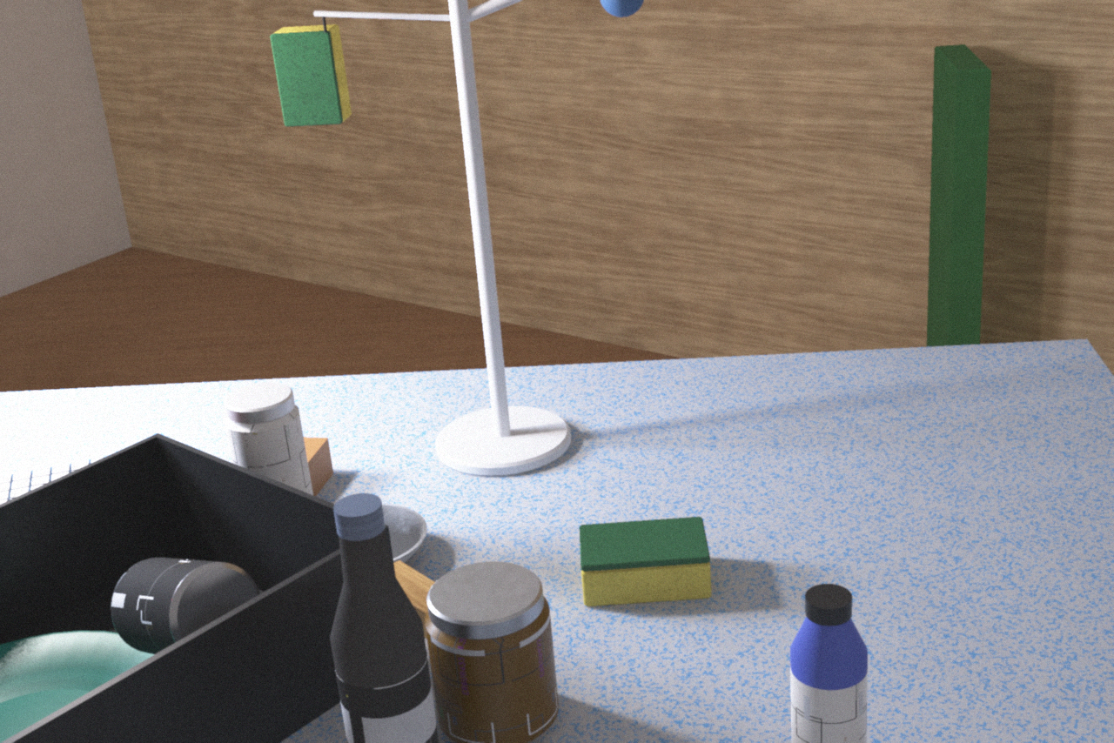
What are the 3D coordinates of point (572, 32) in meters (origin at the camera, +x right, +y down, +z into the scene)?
(0.037, -0.829, 3.563)

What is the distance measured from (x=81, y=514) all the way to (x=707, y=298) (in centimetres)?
252.0

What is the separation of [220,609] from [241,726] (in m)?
0.086

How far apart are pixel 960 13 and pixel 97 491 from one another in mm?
2272

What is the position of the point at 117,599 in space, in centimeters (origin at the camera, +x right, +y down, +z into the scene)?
(-33.5, 17.4, 110.9)

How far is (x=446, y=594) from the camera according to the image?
3.374ft

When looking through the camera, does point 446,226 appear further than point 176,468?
Yes

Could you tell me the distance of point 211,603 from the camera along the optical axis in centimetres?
105.5

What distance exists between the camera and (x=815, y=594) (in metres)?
0.943

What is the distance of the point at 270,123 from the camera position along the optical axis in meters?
4.330

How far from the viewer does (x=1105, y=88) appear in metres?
2.860

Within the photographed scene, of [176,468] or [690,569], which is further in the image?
[176,468]

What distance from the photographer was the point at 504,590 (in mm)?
1028

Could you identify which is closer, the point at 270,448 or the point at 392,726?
the point at 392,726

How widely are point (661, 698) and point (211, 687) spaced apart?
32.6cm

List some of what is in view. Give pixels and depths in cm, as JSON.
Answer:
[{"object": "bottle", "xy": [828, 671], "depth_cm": 93.5}, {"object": "can", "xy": [175, 599], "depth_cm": 104.0}]

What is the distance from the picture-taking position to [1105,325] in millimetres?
3039

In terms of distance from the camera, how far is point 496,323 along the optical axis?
142.3cm
